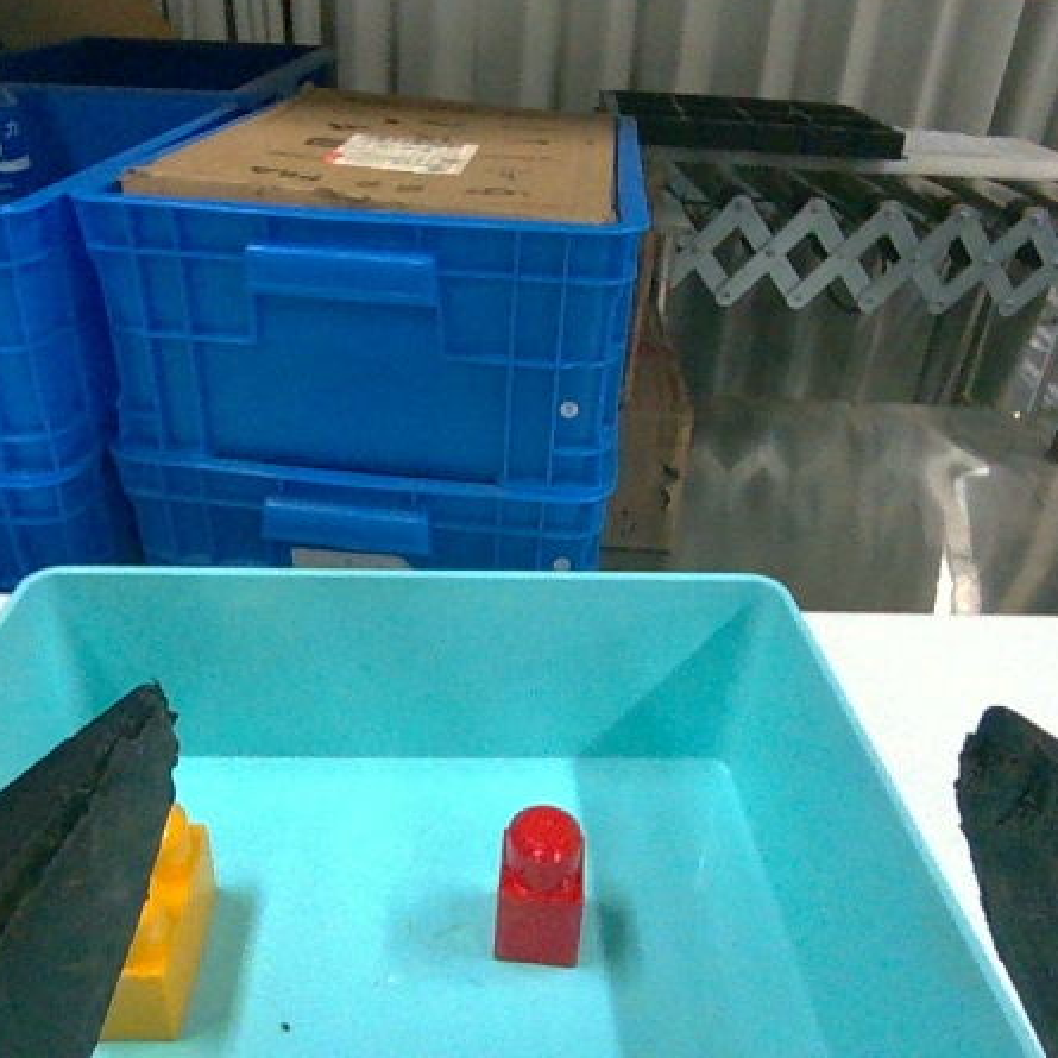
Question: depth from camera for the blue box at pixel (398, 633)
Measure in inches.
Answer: Looks like 16.1 inches.

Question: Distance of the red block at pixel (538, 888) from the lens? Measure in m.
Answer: The depth is 0.337 meters.

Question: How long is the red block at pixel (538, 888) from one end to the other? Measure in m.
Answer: That's around 0.059 meters.

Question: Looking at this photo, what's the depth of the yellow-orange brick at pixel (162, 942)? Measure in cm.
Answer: Its depth is about 30.9 centimeters.

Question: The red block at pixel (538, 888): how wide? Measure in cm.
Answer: Around 3.0 centimeters, I'd say.

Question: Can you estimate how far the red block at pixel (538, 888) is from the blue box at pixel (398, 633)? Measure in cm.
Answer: approx 12.2 centimeters

